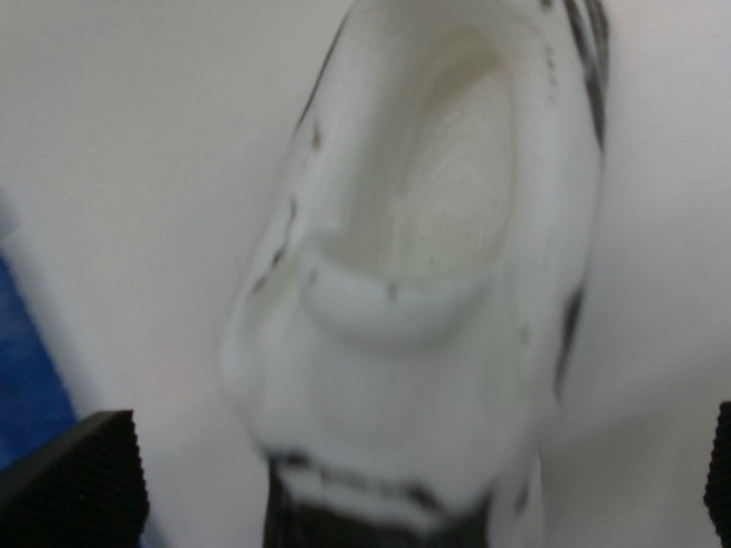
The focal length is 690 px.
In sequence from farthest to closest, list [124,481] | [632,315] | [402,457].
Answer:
1. [632,315]
2. [124,481]
3. [402,457]

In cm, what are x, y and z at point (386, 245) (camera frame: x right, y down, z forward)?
(0.3, -0.4, 10.4)

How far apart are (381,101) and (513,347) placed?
0.043 m

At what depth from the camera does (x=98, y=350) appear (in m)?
0.173

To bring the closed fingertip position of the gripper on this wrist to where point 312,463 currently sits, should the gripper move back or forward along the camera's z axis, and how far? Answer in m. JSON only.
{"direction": "back", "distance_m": 0.027}

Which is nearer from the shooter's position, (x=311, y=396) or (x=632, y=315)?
(x=311, y=396)

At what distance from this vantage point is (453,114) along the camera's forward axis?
0.355ft

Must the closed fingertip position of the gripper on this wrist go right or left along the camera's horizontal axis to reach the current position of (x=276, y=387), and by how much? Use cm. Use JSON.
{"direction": "left", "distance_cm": 2.4}

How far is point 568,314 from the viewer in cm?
14.1

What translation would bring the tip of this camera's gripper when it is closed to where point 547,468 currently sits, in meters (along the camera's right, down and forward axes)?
(0.027, 0.009, 0.029)

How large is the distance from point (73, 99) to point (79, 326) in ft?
0.179

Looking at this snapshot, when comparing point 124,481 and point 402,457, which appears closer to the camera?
point 402,457

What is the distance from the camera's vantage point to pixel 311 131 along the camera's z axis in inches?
4.20

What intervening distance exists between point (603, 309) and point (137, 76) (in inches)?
4.55

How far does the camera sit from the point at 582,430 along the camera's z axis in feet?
0.470

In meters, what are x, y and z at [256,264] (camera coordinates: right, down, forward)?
(-0.025, -0.002, 0.159)

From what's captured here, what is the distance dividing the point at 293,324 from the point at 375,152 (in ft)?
0.103

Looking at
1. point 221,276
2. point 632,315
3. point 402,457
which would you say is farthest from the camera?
point 221,276

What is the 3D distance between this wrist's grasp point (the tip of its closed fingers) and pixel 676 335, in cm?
5.7

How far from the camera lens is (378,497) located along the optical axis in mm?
90

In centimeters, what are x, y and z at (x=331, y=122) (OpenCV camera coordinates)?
(-0.5, -2.3, 10.4)

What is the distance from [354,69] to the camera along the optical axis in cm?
10.5

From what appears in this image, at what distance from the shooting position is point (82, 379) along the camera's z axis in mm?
176

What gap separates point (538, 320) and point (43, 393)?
140 millimetres

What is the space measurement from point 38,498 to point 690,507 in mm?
121

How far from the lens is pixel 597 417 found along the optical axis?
142 mm
